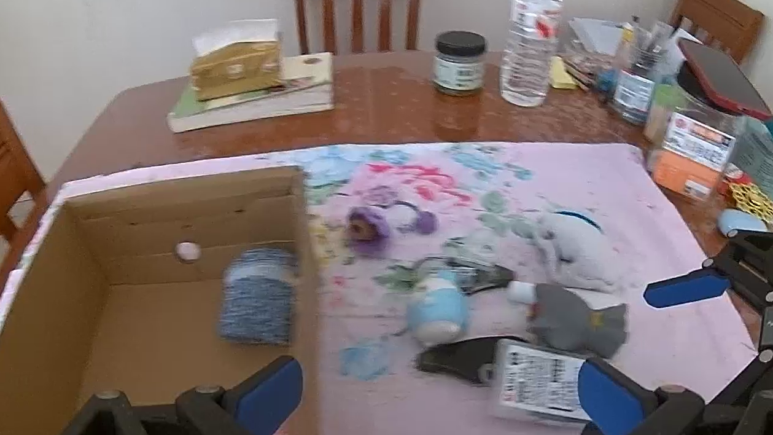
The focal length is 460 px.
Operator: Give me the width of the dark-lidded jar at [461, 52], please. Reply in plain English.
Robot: To fit around the dark-lidded jar at [461, 52], the fingers should spread 2.7 inches.
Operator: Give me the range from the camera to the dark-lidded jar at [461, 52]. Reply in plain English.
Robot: The camera sees the dark-lidded jar at [461, 52] at a depth of 22.5 inches.
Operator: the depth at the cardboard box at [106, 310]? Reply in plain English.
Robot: The estimated depth of the cardboard box at [106, 310] from the camera is 13.0 inches.
